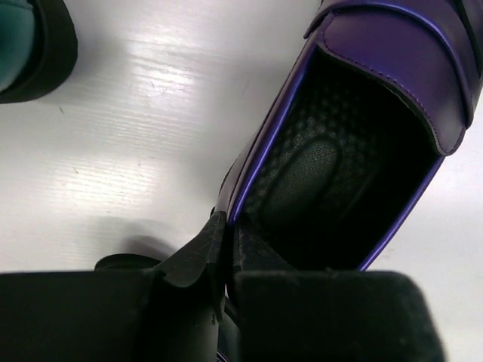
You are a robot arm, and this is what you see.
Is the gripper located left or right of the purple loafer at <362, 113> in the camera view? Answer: Left
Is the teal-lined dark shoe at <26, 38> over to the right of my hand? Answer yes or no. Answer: No
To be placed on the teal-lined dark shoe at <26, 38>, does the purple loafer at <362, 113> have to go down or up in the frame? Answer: Up
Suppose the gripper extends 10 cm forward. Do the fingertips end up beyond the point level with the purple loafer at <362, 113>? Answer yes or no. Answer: Yes
